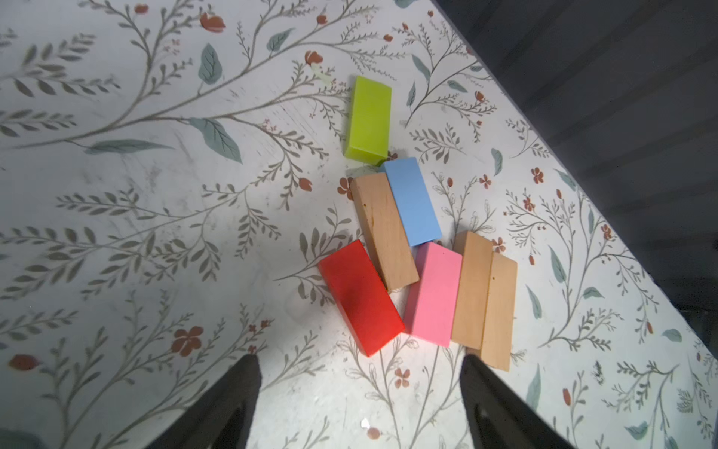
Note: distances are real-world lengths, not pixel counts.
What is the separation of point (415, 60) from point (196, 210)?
223 millimetres

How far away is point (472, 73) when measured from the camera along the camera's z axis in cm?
25.9

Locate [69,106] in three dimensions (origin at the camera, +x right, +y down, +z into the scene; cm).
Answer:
(-16.5, -6.3, 14.3)

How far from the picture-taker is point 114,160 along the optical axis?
144 millimetres

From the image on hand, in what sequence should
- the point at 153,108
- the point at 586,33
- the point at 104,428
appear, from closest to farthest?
the point at 104,428 → the point at 153,108 → the point at 586,33

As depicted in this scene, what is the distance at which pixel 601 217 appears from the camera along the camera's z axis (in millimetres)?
266

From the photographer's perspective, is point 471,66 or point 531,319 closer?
point 531,319

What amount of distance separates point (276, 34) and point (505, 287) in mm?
255

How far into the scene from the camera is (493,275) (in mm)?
188

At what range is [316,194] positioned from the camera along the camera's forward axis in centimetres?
17.6

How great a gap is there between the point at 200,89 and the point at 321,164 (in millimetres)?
92

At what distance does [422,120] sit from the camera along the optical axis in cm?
22.3

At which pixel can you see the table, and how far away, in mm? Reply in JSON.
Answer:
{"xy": [156, 311], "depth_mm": 133}

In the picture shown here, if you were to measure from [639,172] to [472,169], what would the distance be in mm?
227

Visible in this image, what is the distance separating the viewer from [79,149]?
5.50 inches

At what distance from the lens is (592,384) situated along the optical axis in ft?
0.68

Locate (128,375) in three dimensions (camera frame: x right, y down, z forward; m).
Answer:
(-0.113, 0.070, 0.124)

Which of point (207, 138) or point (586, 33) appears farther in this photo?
point (586, 33)
